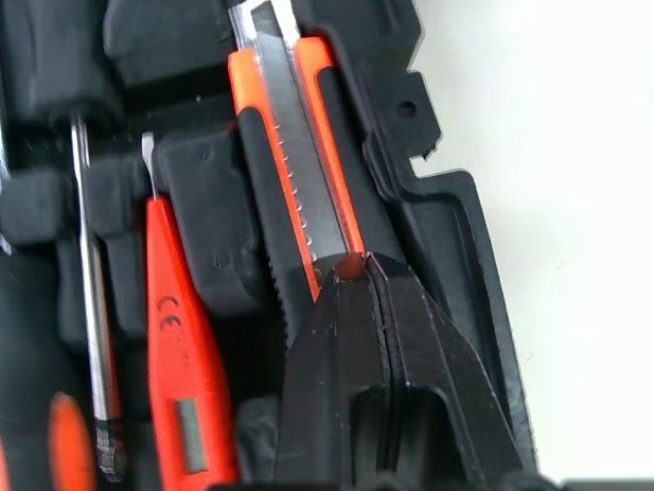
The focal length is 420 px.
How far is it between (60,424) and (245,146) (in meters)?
0.079

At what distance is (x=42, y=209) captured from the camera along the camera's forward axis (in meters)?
0.105

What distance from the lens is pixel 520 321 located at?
0.385ft

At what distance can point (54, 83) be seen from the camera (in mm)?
111

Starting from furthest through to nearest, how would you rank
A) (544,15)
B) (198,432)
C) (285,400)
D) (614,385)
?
1. (544,15)
2. (614,385)
3. (198,432)
4. (285,400)

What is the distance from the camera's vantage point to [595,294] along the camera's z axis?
0.118 meters

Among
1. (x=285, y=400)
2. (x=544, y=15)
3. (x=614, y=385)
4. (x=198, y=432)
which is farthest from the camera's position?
(x=544, y=15)

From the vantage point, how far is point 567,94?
13.1cm

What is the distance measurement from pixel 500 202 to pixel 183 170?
9.0cm

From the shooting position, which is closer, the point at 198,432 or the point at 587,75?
the point at 198,432

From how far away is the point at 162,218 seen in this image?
0.346 feet

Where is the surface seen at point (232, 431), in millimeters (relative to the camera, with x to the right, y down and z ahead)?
(-22, 43, 97)

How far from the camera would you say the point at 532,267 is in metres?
0.120

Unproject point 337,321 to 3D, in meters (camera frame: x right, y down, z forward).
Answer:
(0.002, 0.012, 0.068)

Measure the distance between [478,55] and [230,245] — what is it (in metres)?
0.101

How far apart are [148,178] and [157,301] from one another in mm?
33

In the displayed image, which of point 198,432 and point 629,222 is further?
point 629,222

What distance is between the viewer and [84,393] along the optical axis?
4.03 inches

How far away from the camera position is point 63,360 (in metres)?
0.102

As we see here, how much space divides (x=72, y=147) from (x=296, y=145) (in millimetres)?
61

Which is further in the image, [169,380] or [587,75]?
[587,75]

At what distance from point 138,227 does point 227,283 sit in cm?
2.8

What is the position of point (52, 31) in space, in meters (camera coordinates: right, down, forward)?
(-0.075, -0.059, 0.115)
